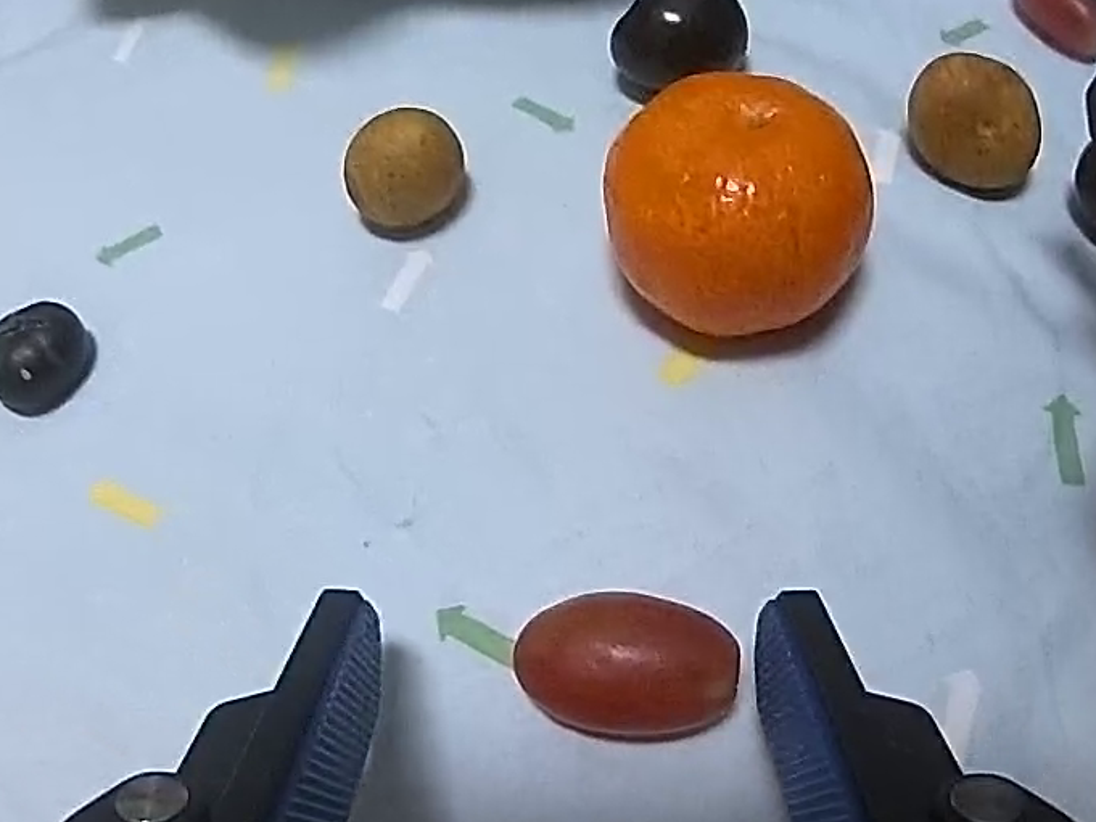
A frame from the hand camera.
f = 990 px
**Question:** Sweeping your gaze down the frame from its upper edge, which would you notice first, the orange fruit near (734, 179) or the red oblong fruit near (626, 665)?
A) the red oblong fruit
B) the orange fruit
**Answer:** B)

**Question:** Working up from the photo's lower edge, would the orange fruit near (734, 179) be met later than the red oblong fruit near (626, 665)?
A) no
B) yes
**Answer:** B)

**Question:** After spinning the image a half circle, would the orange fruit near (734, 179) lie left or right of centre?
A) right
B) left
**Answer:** B)

